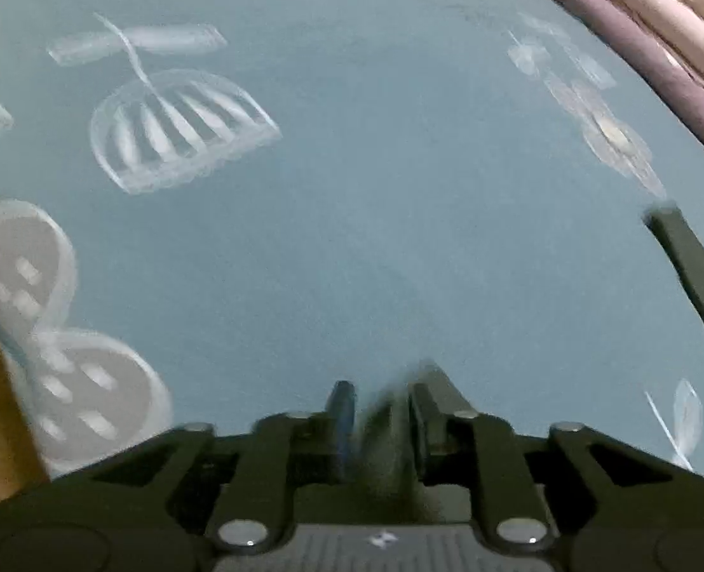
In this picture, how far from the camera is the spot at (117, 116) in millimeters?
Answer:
225 mm
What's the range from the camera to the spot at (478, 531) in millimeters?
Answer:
60 mm
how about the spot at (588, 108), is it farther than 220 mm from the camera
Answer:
yes
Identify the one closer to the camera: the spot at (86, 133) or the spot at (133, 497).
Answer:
the spot at (133, 497)
